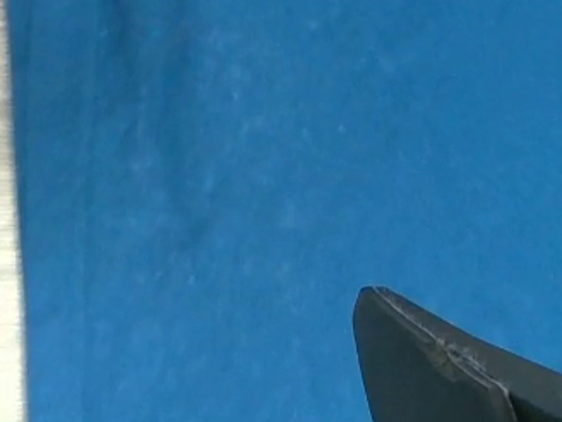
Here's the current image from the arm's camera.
the blue cloth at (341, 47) axial distance ahead of gripper: 14.5 cm.
the blue cloth sideways correction: Right: 6.7 cm.
